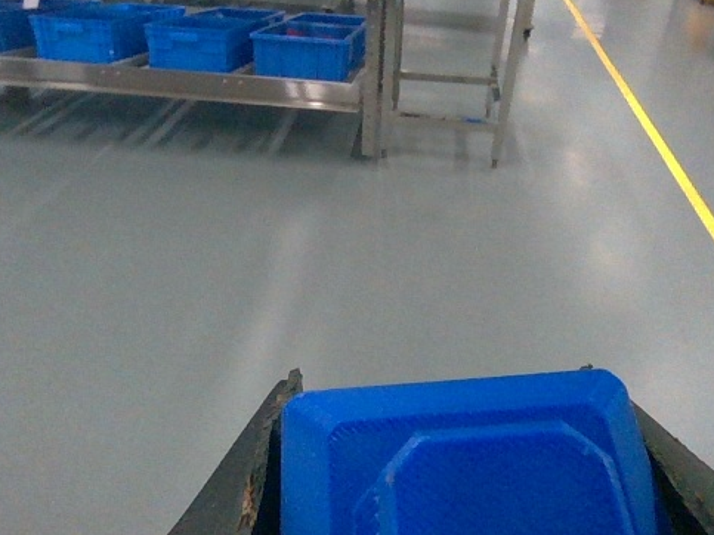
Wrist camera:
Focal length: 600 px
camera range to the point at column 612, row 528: 0.07 m
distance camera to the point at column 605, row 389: 0.07 m
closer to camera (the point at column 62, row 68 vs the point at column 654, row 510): the point at column 654, row 510
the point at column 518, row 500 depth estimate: 0.06 m
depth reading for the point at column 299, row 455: 0.07 m
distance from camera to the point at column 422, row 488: 0.06 m
